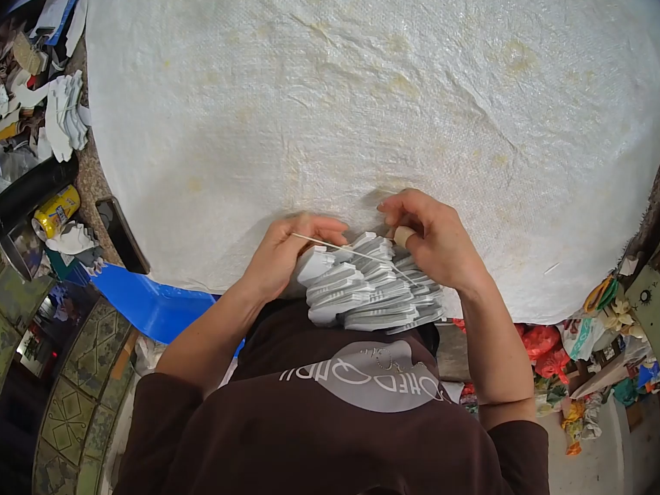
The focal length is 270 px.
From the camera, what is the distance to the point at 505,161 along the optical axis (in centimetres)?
23.7

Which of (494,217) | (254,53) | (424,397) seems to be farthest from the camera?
(494,217)

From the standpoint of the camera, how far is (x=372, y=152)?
26.0 cm

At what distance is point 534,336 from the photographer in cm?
89.3

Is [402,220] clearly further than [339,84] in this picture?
Yes

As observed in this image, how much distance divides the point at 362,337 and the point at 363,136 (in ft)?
0.696

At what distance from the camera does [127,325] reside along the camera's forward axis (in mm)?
1973

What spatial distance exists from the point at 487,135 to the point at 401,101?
99mm

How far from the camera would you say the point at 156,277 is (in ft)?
1.420

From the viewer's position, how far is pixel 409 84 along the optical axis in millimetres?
210

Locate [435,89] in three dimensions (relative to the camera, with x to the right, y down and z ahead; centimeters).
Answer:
(10.0, -15.4, 20.8)

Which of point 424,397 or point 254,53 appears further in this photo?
point 254,53

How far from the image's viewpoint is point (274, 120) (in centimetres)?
24.9

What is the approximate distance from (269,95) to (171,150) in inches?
5.89

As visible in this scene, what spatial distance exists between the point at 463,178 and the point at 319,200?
0.167 m

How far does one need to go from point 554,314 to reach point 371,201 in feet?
1.501

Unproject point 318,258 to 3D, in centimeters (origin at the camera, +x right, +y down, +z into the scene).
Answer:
(-1.1, 1.1, 25.4)

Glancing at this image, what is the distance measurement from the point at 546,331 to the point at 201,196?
1.357 metres

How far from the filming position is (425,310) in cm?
26.0

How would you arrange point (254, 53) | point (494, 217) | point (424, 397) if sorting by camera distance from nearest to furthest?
point (424, 397) < point (254, 53) < point (494, 217)

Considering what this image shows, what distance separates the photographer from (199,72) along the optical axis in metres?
0.215

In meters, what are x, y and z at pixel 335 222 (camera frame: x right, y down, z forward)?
(0.006, -0.027, 0.284)
